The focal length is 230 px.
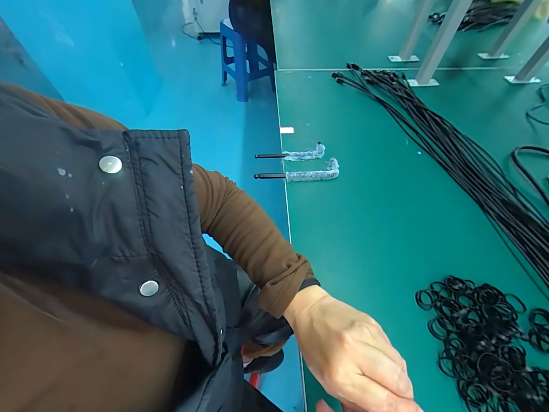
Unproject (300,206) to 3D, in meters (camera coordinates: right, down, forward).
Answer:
(0.061, 0.001, 0.537)

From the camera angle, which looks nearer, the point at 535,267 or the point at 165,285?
the point at 165,285

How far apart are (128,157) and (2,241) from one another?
0.220 feet

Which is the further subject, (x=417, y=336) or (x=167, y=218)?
(x=417, y=336)

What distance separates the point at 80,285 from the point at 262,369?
0.705 m

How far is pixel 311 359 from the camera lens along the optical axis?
204 millimetres

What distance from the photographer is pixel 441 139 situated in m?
0.548

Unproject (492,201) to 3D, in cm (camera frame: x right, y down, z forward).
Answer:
(40.5, -0.8, 43.1)

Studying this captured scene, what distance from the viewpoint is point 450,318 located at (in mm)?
320

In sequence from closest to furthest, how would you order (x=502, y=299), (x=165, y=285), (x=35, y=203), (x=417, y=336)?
(x=35, y=203) → (x=165, y=285) → (x=502, y=299) → (x=417, y=336)

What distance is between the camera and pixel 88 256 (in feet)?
0.407

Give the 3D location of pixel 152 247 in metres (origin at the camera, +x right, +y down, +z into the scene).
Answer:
(-0.073, 0.024, 0.138)

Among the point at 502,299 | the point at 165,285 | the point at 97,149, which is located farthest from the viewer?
the point at 502,299

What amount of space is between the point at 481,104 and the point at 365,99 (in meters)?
0.579

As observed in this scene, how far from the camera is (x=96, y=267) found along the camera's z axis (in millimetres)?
129

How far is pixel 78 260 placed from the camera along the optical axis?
123mm

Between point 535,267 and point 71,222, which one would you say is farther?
point 535,267

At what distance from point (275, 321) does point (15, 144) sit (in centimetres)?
51.9

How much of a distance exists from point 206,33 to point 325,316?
2.750 metres

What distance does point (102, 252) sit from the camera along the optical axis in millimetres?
127

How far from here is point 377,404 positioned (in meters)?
0.171

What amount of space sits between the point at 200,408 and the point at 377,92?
75.6cm

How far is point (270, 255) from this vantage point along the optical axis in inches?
10.70
